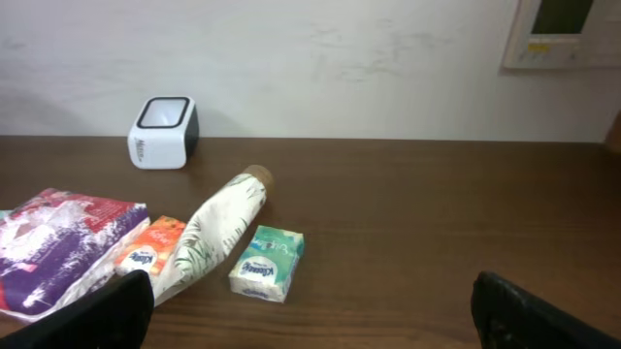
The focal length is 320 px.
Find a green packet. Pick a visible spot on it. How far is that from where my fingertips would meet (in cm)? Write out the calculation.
Where the fingertips would meet: at (307, 288), depth ≈ 9.5 cm
Green packet: at (262, 272), depth ≈ 28.6 cm
Forward = object depth − fingertip depth = 28.6 − 9.5 = 19.1 cm
Right of the fingertips ≈ -4.1 cm
Down from the fingertips ≈ 5.6 cm
Straight-line distance = √(forward² + right² + down²) = √(19.1² + (-4.1)² + 5.6²) = 20.3 cm
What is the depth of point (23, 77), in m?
0.592
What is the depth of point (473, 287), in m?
0.305
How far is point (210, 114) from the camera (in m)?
0.618
